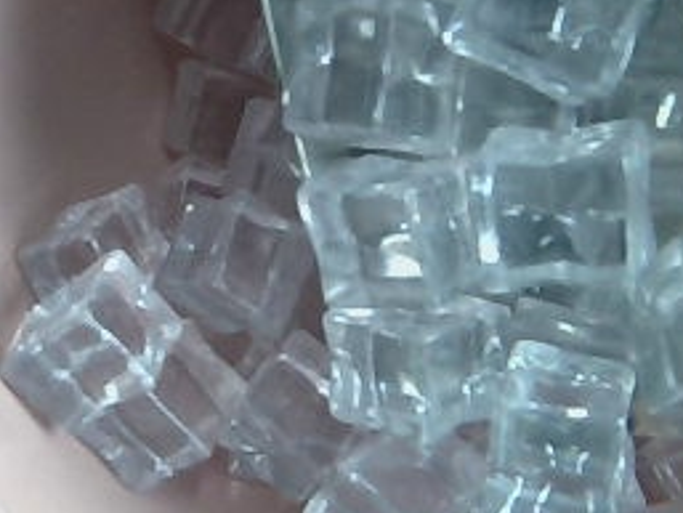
[request] Is the spot at (221, 41) farther from the camera than the spot at (471, 437), or is it the other way around?
[reply] The spot at (221, 41)
[request] Length of the straight line joining the spot at (272, 386) and the spot at (91, 83)?
[reply] 7.5 cm
[request] Give the depth of the spot at (652, 304) relative to the camera.
[reply] 20.6 cm
[request] What's the distance to the spot at (253, 171) from the camera position?
[reply] 24.3 cm
[request] Report the depth value at the spot at (272, 386).
[reply] 23.5 cm
